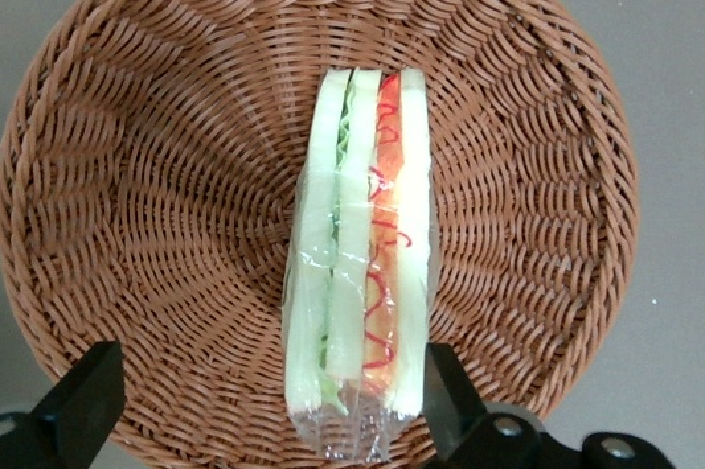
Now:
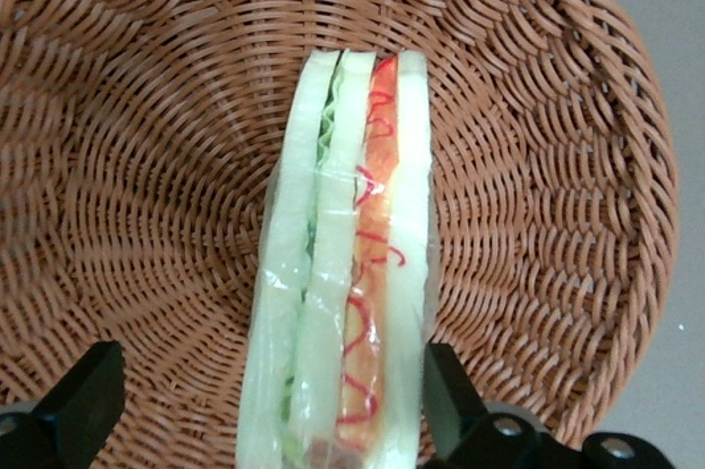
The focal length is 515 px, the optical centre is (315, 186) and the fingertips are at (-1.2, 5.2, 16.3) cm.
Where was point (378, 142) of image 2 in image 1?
[387, 146]
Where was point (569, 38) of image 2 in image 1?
[543, 57]
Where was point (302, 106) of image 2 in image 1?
[321, 117]
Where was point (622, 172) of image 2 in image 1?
[591, 167]
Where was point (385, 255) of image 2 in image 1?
[395, 238]
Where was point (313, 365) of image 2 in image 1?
[342, 324]
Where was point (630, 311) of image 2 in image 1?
[600, 284]
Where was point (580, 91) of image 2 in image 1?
[554, 99]
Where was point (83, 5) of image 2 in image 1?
[137, 37]
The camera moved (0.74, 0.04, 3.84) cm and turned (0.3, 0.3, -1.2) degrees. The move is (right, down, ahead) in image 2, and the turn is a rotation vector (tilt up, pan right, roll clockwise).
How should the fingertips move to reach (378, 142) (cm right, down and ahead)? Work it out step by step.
Match in image 1: (387, 146)
Lens distortion: small
With the camera's turn undone = (387, 146) rotated by (-0.3, -0.3, 1.2) degrees = (385, 150)
Shift in y = 150 - 142 = 8 px, too small to triangulate
Estimated depth ≈ 17.5 cm
Right of the camera = (x - centre x) * depth / focal length = (378 - 315) * 17.5 / 515 = 2.1 cm
Down from the camera = (y - centre y) * depth / focal length = (142 - 186) * 17.5 / 515 = -1.5 cm
Offset = (right, down, depth) - fingertips = (2.1, -1.5, 17.5) - (-1.2, 5.2, 16.3) = (3.3, -6.7, 1.2) cm
Between the fingers? no
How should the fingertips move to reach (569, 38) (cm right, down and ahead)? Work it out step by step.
Match in image 1: (543, 57)
Lens distortion: small
With the camera's turn undone = (543, 57) rotated by (-0.3, -0.3, 1.2) degrees = (542, 65)
Shift in x = 542 - 569 = -27 px
Pixels from centre = 542 - 315 = 227 px
Depth = (focal length * move right - pixels from centre * move ahead) / shift = (515 * 0.74 - 227 * 3.84) / (-27) = (381.1 - 871.68) / (-27) = -490.58 / (-27) = 18.2 cm
Right of the camera = (x - centre x) * depth / focal length = (569 - 315) * 18.2 / 515 = 9.0 cm
Down from the camera = (y - centre y) * depth / focal length = (38 - 186) * 18.2 / 515 = -5.2 cm
Offset = (right, down, depth) - fingertips = (9.0, -5.2, 18.2) - (-1.2, 5.2, 16.3) = (10.2, -10.4, 1.9) cm
Between the fingers? no
